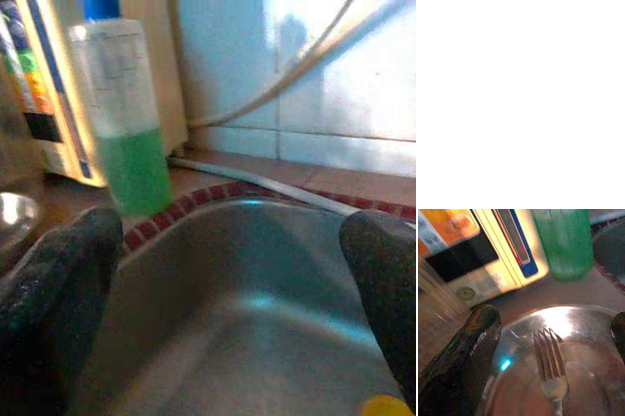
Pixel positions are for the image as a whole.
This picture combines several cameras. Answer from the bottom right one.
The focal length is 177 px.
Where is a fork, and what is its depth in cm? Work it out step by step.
Location: (552, 376)
Opposite edges: (539, 373), (565, 369)
Size in the image = sqrt((565 - 539)**2 + (373 - 369)**2) = 26 px
Actual size ~ 2.5 cm
Distance = focal length * actual size / size in the image = 177 * 2.5 / 26 = 17.0 cm
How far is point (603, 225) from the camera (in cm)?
30.9
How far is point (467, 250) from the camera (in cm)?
17.6
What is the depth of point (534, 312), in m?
0.167
